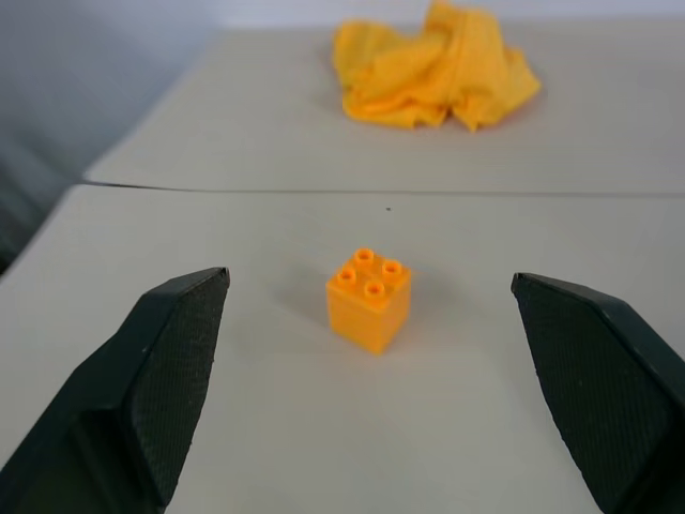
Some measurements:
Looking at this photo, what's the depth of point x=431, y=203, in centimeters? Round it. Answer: 32 cm
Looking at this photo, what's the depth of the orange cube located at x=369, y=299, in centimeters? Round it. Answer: 20 cm
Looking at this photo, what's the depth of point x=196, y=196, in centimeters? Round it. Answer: 34 cm
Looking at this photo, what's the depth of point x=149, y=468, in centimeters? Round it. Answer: 6 cm
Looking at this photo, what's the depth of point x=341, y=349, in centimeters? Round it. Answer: 23 cm
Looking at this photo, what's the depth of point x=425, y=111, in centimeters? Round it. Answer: 41 cm
